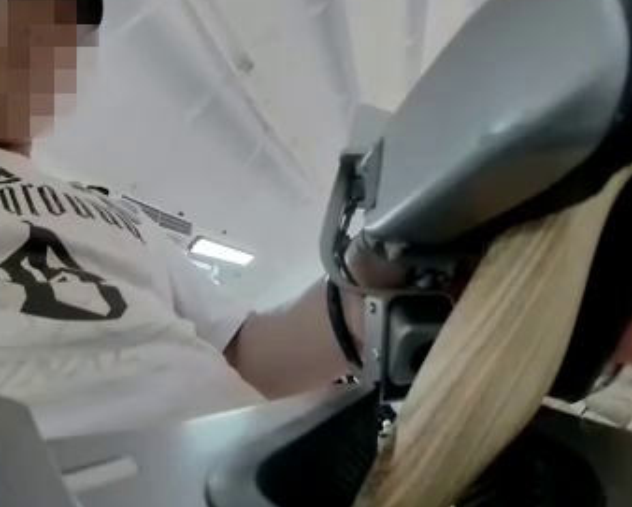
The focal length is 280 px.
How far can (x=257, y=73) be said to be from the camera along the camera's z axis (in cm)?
264.2

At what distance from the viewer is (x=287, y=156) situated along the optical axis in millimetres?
3890

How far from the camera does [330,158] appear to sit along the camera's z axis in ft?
15.10

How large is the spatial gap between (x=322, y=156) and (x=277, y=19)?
2288mm

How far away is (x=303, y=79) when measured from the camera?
122.20 inches

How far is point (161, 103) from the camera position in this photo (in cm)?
227.3

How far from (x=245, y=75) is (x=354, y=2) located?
62.76 inches

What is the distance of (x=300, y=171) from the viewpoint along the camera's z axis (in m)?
4.33

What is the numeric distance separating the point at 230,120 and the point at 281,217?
7.018 feet

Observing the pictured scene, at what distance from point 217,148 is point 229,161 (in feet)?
0.85

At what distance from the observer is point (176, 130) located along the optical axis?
2579 millimetres

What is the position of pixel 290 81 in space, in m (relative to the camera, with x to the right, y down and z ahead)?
(-0.376, -1.916, 3.002)

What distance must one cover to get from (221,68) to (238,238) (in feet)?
8.44

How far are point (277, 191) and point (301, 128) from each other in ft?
3.42

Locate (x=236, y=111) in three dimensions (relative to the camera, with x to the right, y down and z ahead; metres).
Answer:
(-0.877, -1.432, 2.843)

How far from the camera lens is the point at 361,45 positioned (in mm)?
3300

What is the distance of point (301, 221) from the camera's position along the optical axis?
5383mm

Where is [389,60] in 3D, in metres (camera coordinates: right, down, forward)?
(0.981, -3.044, 3.832)
